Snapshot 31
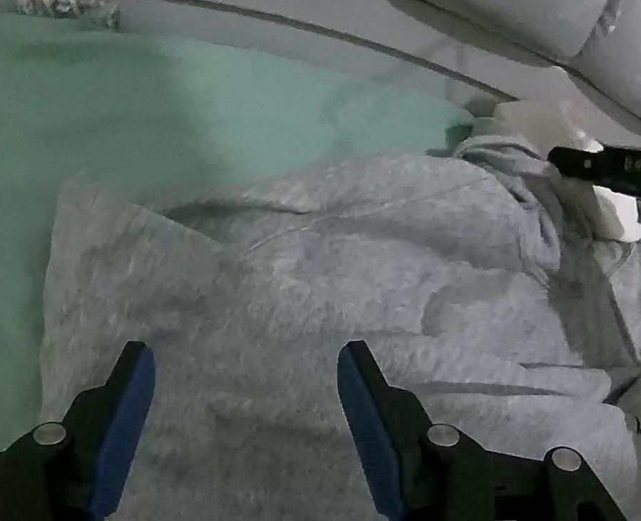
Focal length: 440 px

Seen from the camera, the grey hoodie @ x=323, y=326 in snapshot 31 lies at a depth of 20 cm.
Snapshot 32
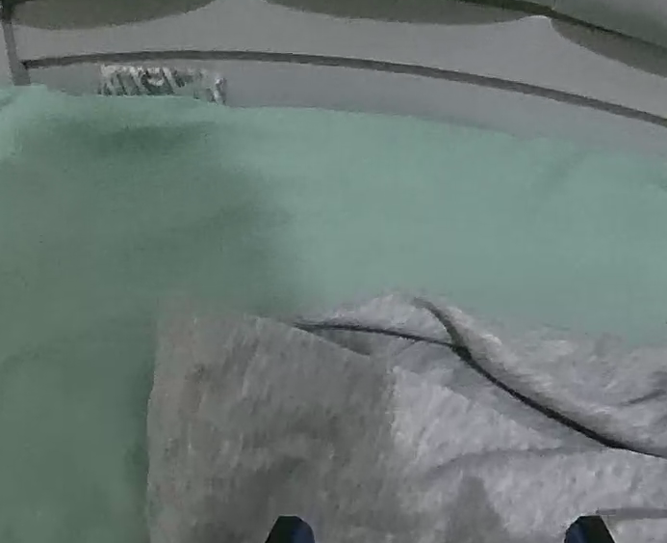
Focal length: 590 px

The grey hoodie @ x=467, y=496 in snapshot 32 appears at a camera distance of 18 cm.
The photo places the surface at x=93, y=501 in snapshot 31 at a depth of 6 cm.
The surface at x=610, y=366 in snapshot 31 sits 25 cm from the camera.
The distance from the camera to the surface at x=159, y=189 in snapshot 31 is 21 cm.
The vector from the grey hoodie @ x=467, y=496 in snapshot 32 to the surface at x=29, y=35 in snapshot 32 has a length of 38 cm.
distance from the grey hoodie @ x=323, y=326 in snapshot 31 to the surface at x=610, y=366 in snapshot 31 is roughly 22 cm
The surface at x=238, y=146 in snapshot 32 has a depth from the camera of 32 cm.
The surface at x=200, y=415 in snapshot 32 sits 20 cm from the camera.
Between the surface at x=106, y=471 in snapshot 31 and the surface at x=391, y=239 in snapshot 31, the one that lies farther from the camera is the surface at x=391, y=239 in snapshot 31.
